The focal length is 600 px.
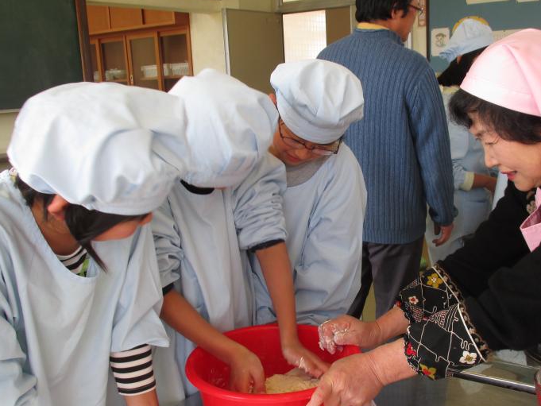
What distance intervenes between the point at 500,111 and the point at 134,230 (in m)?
0.57

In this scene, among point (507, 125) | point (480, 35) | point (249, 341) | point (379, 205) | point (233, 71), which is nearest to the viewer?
point (507, 125)

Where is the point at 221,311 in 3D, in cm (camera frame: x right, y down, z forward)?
(-9, 21, 115)

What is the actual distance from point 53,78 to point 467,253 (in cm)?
290

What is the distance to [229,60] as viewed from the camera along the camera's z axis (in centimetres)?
459

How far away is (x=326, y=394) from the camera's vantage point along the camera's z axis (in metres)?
0.88

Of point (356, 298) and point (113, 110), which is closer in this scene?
point (113, 110)

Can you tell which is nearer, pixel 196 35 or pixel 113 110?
pixel 113 110

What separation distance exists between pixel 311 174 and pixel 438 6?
3208 mm

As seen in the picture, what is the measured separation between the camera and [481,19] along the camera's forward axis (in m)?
3.91

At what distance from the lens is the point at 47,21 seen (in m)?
3.42

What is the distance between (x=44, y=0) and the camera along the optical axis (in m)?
3.40

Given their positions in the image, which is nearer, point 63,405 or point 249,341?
point 63,405

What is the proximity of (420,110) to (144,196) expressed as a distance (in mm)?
1392

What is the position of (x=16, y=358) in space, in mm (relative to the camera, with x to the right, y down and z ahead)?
(-334, 206, 812)

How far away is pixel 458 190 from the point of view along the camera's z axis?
2.47 metres

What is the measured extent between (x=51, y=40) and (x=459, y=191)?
2.38 m

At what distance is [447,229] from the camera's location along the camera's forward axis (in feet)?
7.51

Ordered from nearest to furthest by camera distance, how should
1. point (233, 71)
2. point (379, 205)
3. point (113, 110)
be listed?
point (113, 110)
point (379, 205)
point (233, 71)

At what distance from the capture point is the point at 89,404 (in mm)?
982

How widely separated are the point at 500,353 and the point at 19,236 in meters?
1.03

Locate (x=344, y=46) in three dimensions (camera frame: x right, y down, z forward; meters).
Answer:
(0.26, -0.55, 2.09)

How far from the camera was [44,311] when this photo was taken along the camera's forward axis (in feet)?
2.90
